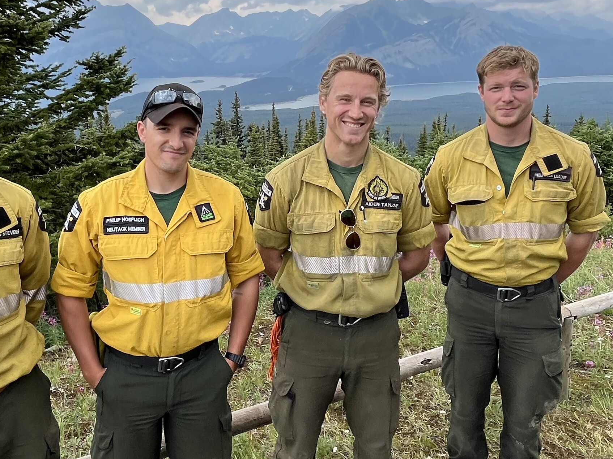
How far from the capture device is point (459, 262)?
3.60 metres

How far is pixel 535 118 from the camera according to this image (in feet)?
12.8

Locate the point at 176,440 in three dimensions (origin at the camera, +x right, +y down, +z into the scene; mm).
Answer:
(-704, 1086, 2868)

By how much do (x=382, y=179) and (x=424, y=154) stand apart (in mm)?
47076

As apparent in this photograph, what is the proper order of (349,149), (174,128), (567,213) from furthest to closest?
(567,213) > (349,149) > (174,128)

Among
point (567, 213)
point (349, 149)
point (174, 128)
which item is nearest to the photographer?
point (174, 128)

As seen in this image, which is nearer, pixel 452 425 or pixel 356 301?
pixel 356 301

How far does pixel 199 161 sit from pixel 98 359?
13879 mm

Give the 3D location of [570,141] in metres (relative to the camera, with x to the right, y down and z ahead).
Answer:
(1.62, -0.57, 3.50)

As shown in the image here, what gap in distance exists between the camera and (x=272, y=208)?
3102 mm

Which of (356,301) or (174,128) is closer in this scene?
(174,128)

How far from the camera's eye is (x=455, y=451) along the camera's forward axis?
152 inches

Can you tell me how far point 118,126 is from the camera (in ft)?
32.3

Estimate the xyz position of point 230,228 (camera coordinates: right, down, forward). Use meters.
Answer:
(-0.42, -0.02, 2.82)

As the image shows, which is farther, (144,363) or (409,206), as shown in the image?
(409,206)

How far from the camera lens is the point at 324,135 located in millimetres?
3375

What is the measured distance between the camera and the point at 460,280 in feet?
11.9

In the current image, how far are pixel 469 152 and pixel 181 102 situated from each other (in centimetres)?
192

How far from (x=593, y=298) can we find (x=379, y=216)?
3.21m

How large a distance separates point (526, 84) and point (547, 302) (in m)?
1.32

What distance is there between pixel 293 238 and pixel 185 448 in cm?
125

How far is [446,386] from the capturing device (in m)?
3.64

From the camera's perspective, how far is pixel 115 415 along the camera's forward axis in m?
2.71
